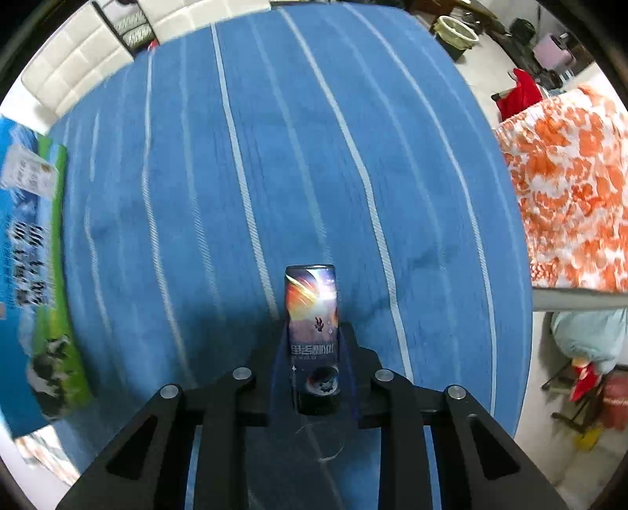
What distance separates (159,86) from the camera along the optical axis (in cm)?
14.9

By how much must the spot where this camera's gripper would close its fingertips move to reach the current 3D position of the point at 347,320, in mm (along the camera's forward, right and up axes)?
(22, 20, 2)

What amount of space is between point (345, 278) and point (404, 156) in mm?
98

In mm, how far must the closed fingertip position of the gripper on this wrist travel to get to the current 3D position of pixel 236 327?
57

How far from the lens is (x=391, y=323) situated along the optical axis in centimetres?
15.4

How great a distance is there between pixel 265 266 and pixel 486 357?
0.19m

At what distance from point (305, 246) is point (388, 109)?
0.12 metres

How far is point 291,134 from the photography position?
15.1cm

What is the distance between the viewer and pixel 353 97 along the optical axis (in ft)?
0.50

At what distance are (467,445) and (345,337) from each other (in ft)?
0.24

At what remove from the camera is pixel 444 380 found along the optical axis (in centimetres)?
15.4

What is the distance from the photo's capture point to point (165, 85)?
14.9 cm

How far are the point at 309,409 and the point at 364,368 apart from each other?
0.05m

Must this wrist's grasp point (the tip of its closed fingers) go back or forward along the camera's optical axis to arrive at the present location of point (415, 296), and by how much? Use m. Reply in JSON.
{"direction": "forward", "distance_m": 0.025}

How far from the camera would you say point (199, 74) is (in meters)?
0.15

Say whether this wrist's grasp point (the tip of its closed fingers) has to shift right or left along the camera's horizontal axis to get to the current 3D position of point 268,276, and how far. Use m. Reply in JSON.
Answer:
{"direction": "left", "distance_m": 0.030}

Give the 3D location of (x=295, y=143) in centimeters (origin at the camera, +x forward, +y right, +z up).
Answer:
(15.2, -1.3, 8.4)

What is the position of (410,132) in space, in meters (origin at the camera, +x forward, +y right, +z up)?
(0.153, 0.072, 0.102)

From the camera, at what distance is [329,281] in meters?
0.12

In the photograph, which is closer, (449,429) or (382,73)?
(449,429)

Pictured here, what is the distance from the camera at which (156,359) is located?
0.491 ft

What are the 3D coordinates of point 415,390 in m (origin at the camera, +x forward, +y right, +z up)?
(0.067, 0.033, -0.041)

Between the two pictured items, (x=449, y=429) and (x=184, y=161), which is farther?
(x=184, y=161)

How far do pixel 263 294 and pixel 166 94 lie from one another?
0.20 metres
